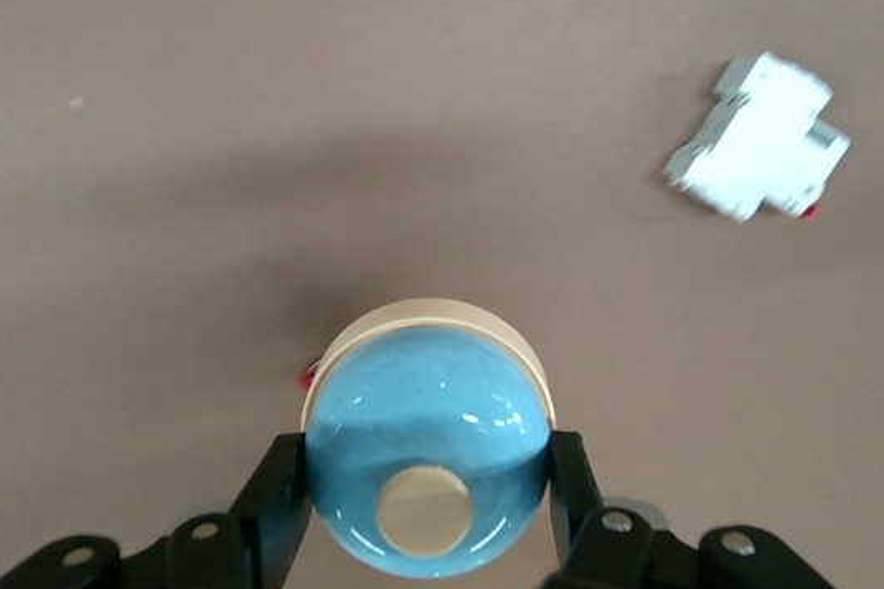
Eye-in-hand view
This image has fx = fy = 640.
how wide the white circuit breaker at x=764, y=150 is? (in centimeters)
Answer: 6.6
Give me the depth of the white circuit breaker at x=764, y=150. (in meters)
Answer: 0.323
